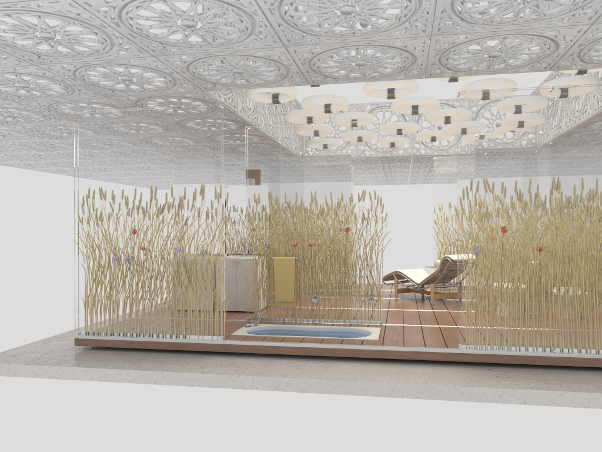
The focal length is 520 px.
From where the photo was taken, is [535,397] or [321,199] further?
[321,199]

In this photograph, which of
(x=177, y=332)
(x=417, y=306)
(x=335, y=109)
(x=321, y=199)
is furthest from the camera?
(x=417, y=306)

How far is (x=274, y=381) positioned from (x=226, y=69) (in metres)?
3.03

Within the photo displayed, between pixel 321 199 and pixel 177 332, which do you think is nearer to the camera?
pixel 177 332

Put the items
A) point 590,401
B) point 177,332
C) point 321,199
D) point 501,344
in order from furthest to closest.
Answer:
point 321,199 → point 177,332 → point 501,344 → point 590,401

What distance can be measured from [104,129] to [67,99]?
2.34 feet

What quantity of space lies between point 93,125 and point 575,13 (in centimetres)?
495

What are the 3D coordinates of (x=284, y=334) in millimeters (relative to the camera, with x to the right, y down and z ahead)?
(-202, 1308, 6288)

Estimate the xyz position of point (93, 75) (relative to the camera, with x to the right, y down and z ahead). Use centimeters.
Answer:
(-211, -153, 530)

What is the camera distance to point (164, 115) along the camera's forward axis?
19.2 ft

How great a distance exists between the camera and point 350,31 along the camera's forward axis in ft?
13.6

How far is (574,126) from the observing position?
16.6 feet

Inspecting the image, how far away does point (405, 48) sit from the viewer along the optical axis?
14.9 feet

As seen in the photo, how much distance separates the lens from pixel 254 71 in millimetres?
5196

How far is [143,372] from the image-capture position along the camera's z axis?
5171 millimetres

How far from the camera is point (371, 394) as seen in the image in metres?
4.74

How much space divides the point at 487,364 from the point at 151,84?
15.1 ft

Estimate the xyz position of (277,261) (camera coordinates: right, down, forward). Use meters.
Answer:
(-0.30, 0.46, 6.81)

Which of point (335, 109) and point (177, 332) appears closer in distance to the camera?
point (177, 332)

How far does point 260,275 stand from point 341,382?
2453 mm

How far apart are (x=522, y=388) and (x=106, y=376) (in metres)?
3.95

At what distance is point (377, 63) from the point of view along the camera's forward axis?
16.3 feet

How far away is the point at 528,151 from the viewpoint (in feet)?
16.8
